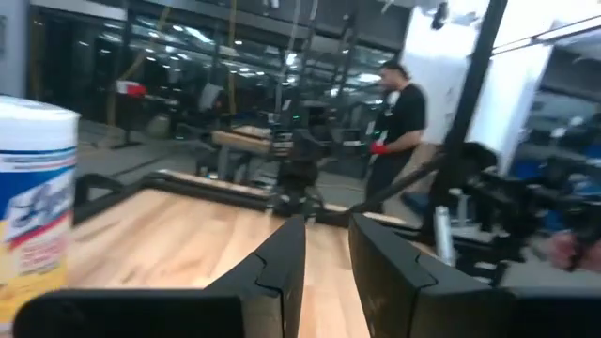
pixel 42,94 or pixel 457,256 nearer to camera
pixel 457,256
What depth would a depth sensor at the camera report for pixel 163,35? Round it.
4.5 metres
From the camera, how far is pixel 58,38? Round it.
4.4 metres
Pixel 55,244 vs pixel 225,61: is the first one nearer the camera? (Y/N)
Y
Pixel 127,74 and pixel 42,94: distance? Round it.
1.3 metres
What's the camera's distance to pixel 127,74? Round it.
4.5 metres
